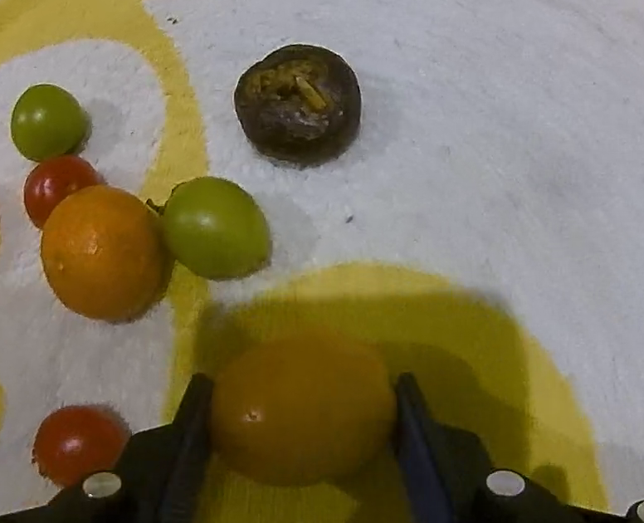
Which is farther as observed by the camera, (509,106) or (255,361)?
(509,106)

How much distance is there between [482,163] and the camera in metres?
0.148

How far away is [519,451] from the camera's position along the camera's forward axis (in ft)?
0.397

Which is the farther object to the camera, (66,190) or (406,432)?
(66,190)

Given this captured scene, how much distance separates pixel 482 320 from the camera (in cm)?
13.4

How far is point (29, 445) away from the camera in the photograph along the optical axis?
144 mm

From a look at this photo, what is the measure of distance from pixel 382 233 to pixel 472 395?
5.2 centimetres

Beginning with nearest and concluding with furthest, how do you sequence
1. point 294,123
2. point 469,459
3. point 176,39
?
point 469,459 < point 294,123 < point 176,39

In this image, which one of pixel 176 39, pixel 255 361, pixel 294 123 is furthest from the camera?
pixel 176 39

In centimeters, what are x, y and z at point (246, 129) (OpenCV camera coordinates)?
(-2.3, -4.0, 15.3)

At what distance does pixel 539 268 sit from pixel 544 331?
0.059 feet

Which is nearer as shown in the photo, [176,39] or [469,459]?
[469,459]

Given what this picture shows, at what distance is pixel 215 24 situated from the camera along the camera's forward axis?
18.3cm

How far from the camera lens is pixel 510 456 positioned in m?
0.121

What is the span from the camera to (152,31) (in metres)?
0.188

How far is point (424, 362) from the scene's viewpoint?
0.134 m

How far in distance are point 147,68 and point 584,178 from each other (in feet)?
0.530

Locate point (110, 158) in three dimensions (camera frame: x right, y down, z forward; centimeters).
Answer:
(-7.7, -3.8, 17.3)

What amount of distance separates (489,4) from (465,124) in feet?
0.185

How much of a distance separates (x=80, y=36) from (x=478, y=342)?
0.668 feet

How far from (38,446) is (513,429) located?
0.132 meters

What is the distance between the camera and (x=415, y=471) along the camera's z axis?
0.095 meters

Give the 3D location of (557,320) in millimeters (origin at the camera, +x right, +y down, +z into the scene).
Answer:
(65, 16, 130)
